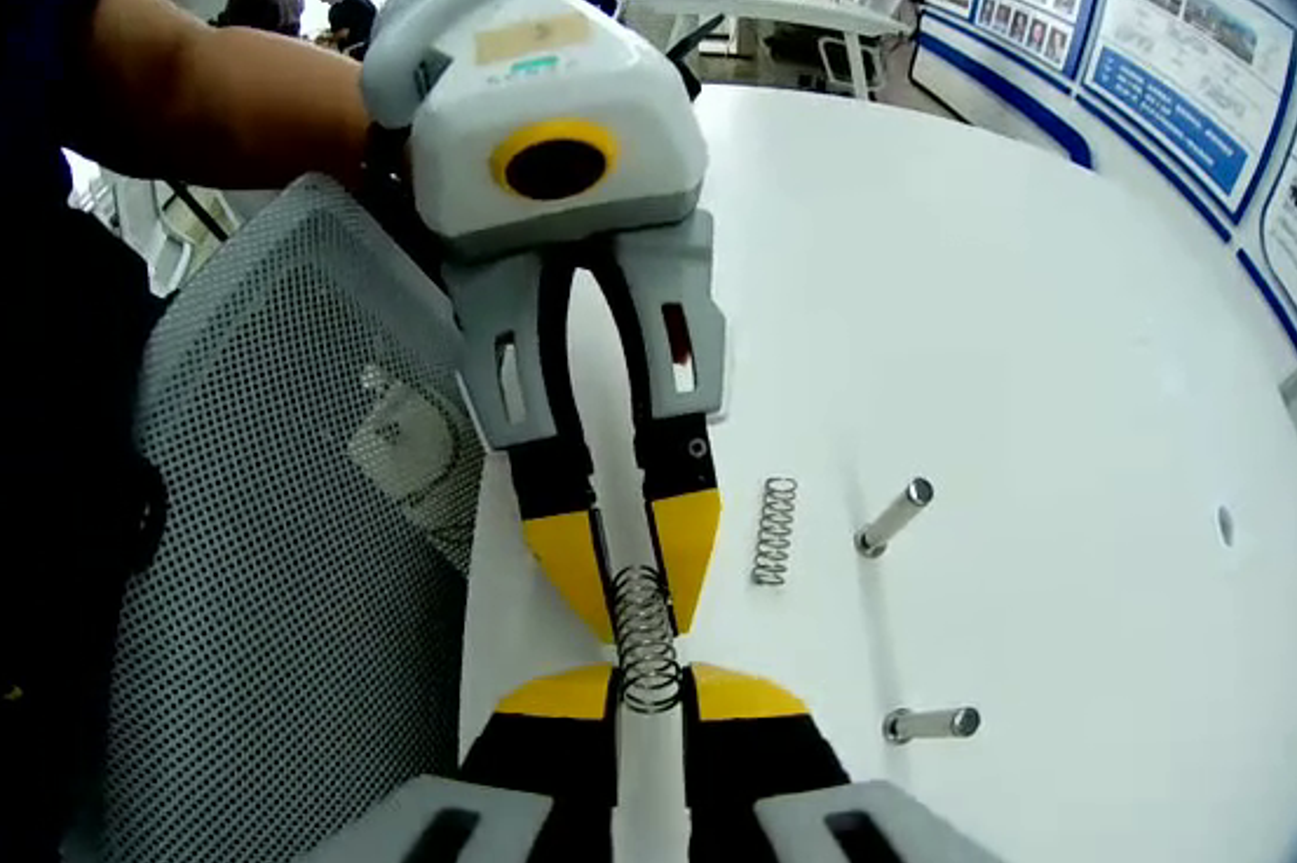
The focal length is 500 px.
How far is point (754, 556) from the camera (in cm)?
22.1
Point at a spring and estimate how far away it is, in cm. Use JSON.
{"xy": [657, 662], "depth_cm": 12.2}
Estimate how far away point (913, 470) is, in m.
0.243
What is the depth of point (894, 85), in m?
1.797
